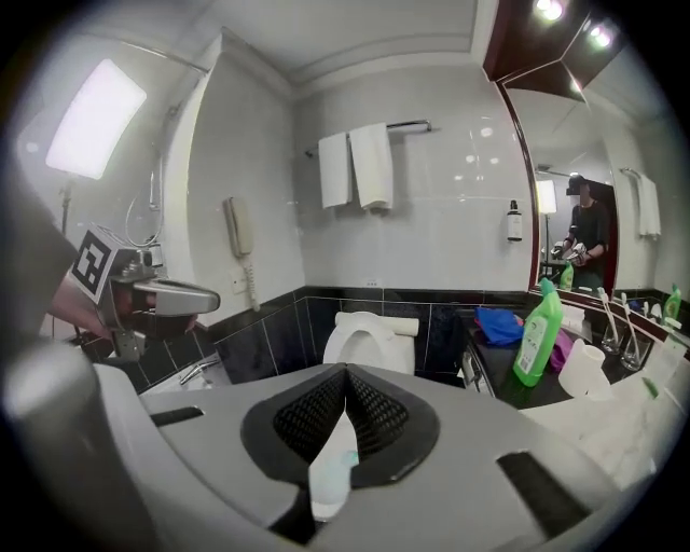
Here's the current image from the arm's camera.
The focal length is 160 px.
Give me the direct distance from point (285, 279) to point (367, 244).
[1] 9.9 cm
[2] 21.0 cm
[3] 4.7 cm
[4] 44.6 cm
[4] 44.6 cm
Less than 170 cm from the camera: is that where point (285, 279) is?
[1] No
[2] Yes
[2] Yes
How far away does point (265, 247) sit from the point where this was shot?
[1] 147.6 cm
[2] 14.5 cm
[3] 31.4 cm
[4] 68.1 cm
[4] 68.1 cm
